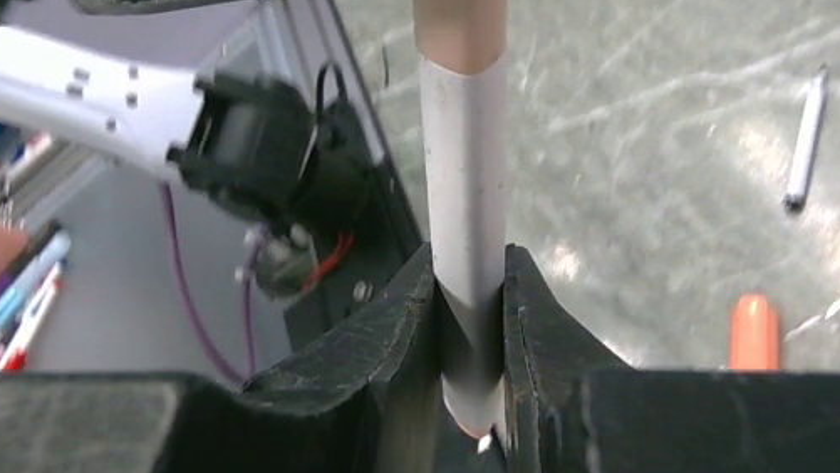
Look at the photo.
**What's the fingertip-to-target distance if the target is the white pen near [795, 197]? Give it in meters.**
roughly 0.27 m

